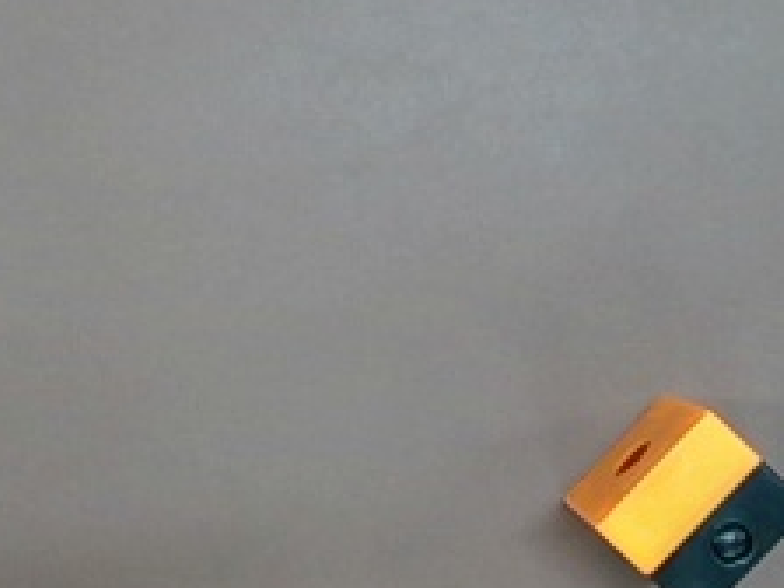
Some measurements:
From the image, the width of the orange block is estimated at 0.07 meters.
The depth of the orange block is 0.59 meters.
